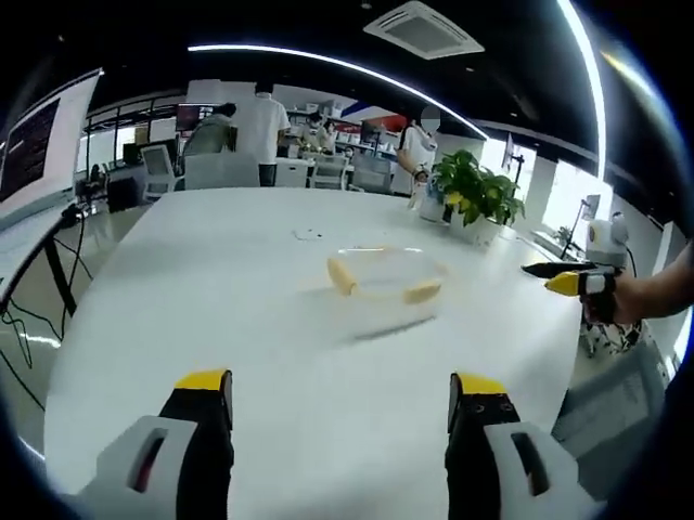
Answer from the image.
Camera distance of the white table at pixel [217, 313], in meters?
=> Somewhere near 0.264 meters.
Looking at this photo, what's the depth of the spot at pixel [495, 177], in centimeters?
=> Depth: 62.7 centimeters.
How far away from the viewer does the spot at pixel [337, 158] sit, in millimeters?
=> 3057 millimeters from the camera.
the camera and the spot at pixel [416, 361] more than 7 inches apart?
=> yes
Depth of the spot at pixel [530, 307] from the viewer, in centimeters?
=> Depth: 42.5 centimeters.
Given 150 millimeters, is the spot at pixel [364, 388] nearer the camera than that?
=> no
